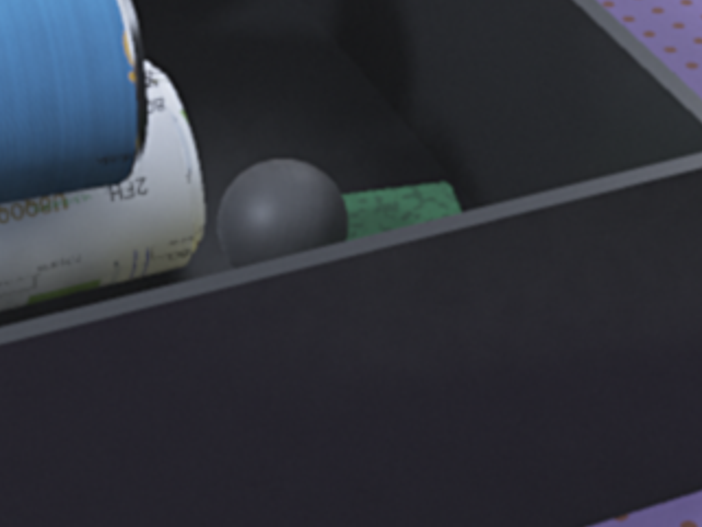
Order the surface at [574, 158] and the surface at [291, 25] by distance to the camera: which is closest? Format: JSON -> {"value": "surface at [574, 158]"}
Estimate the camera's range to the surface at [554, 14]. Use cm. Format: JSON -> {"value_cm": 68.0}
From where the camera sits, does the ball at pixel [281, 213] lie nearer than the surface at [405, 95]? Format: JSON -> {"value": true}
Could you check if the surface at [184, 473] is closer to the camera than 30 cm? Format: JSON -> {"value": false}
